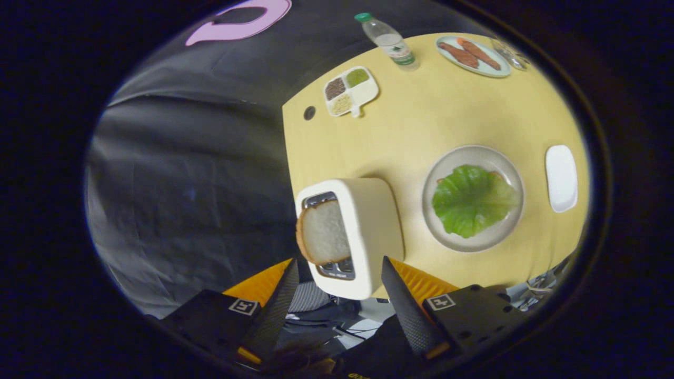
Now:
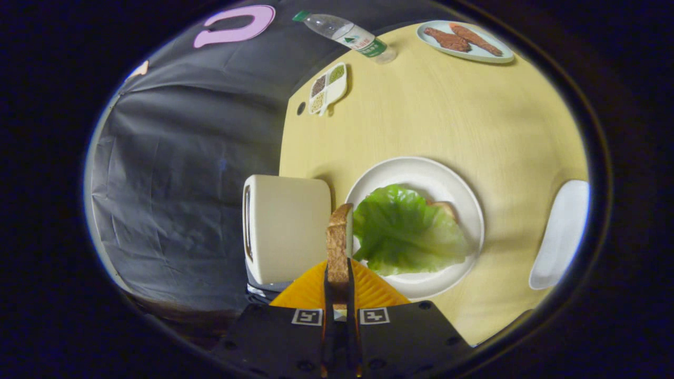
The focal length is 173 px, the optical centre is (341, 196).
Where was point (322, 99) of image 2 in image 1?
[348, 101]
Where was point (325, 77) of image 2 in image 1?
[341, 80]
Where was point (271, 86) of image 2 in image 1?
[259, 93]
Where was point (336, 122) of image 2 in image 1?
[371, 122]
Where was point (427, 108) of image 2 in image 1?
[461, 111]
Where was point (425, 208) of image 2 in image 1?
[489, 180]
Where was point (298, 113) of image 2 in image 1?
[306, 118]
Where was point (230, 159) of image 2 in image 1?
[222, 179]
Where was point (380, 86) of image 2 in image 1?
[412, 91]
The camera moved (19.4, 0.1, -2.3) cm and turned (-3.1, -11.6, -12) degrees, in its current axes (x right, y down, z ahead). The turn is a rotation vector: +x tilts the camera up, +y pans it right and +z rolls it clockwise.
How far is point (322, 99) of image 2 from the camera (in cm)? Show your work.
In image 1: (348, 101)
Lens distortion: too large to triangulate
Estimated depth ≈ 37.7 cm
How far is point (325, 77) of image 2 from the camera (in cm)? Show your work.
In image 1: (341, 80)
Lens distortion: too large to triangulate
Estimated depth ≈ 37.6 cm
